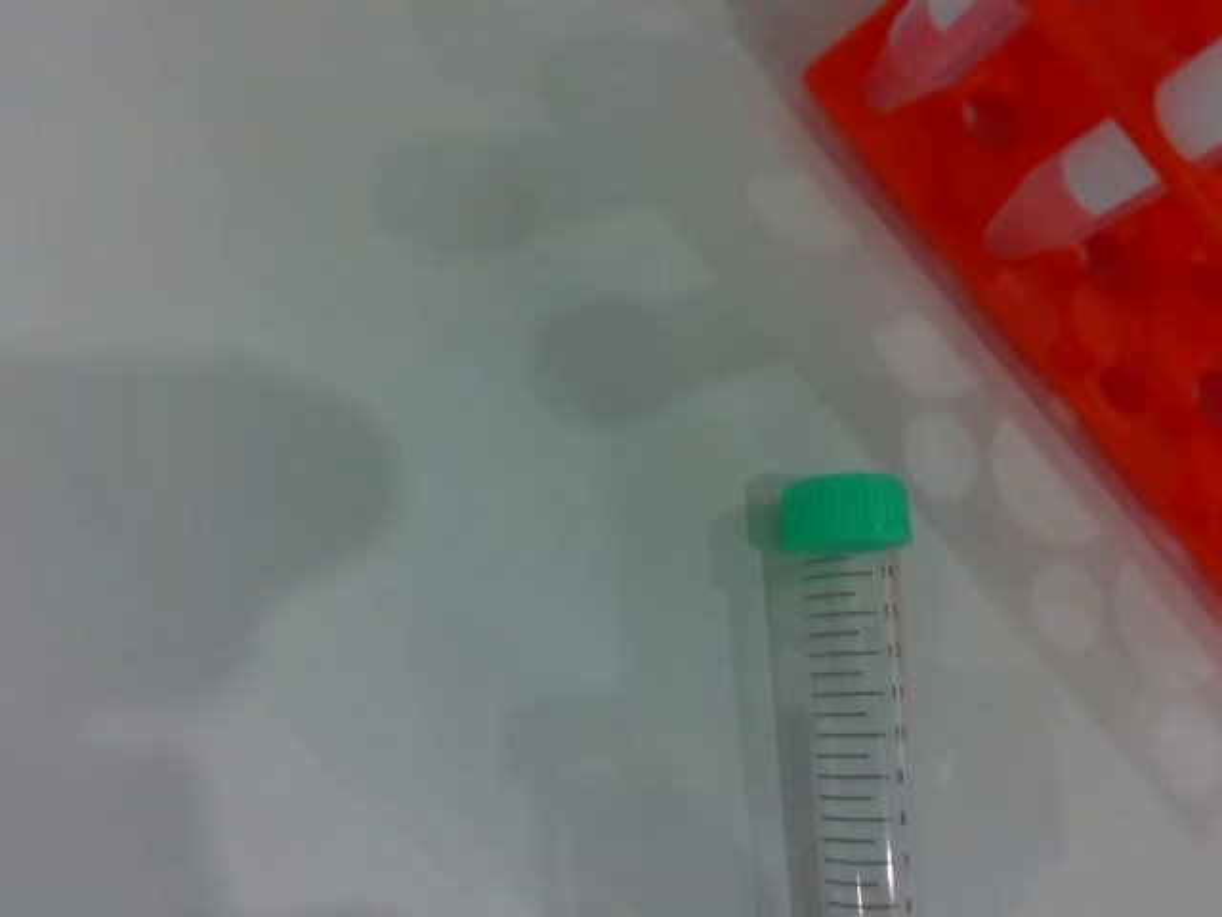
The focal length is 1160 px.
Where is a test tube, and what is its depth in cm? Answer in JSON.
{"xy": [833, 572], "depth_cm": 19.3}
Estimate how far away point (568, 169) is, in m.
0.197
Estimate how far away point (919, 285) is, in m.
0.218
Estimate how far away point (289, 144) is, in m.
0.181
